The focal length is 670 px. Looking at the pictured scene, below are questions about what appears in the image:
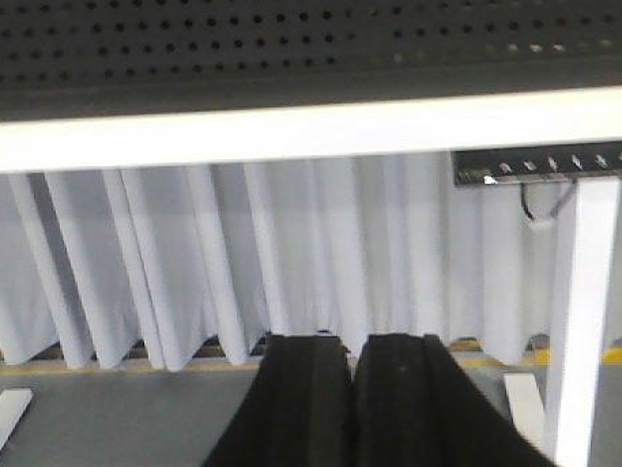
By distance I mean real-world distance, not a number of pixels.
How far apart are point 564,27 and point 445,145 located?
0.374 ft

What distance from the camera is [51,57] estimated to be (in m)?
0.495

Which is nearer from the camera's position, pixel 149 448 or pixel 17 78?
pixel 17 78

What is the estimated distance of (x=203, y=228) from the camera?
1.336 m

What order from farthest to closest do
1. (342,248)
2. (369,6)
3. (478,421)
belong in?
(342,248)
(369,6)
(478,421)

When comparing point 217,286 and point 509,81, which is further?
point 217,286

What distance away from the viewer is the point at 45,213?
4.460 ft

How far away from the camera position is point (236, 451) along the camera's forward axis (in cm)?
8.6

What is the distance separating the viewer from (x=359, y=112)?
1.585 feet

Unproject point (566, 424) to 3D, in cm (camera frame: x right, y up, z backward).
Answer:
(36.1, -26.9, -95.0)

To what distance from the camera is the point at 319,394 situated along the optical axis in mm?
97

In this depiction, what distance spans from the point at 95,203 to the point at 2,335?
0.428 meters

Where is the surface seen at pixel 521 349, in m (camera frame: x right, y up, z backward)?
(0.450, -0.247, -1.428)

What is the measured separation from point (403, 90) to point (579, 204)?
1.264ft

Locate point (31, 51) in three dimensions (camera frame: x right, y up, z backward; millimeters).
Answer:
(-198, 131, -494)

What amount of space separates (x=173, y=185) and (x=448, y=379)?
4.107ft

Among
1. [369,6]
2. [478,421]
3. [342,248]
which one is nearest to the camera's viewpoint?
[478,421]

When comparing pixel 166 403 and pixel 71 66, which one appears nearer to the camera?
pixel 71 66

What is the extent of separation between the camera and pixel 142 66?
493mm

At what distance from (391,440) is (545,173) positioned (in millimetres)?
420

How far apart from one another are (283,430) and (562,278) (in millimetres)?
842

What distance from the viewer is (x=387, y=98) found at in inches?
19.29

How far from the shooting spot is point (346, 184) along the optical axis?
4.170 ft
